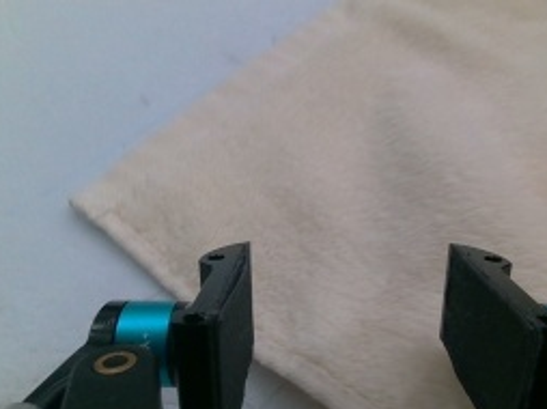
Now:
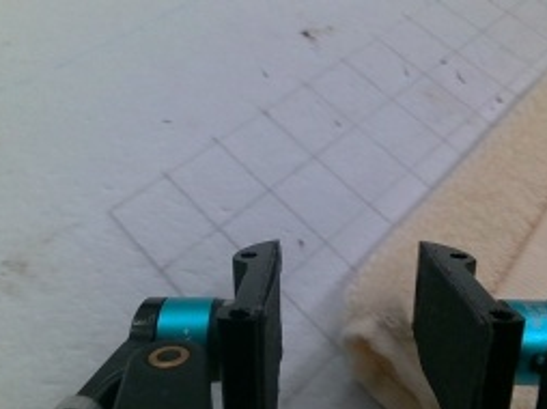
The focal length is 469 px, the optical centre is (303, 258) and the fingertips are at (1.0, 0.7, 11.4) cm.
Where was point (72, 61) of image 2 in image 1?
[58, 186]
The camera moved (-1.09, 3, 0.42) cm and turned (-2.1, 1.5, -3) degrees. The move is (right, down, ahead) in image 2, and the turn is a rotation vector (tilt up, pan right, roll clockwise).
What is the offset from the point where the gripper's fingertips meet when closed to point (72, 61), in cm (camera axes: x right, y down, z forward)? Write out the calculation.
Same point in image 1: (58, 186)
Lens distortion: small
Corrected for the turn = (58, 186) rotated by (2.1, -1.5, 3) degrees = (45, 154)
Disparity in y = 154 - 61 = 93 px
Pixels from centre = 154 - 258 = -104 px
Depth = (focal length × move down - pixels from centre × move ahead) / disparity = (469 × 3 - (-104) × 0.42) / 93 = (1407 - (-43.68)) / 93 = 1450.68 / 93 = 15.6 cm
Right of the camera = (x - centre x) × depth / focal length = (72 - 303) × 15.6 / 469 = -7.7 cm
Down from the camera = (y - centre y) × depth / focal length = (61 - 258) × 15.6 / 469 = -6.6 cm
From the fingertips = (right, down, depth) - fingertips = (-7.7, -6.6, 15.6) - (1.0, 0.7, 11.4) = (-8.7, -7.3, 4.2) cm
Is that point where the fingertips would close? no
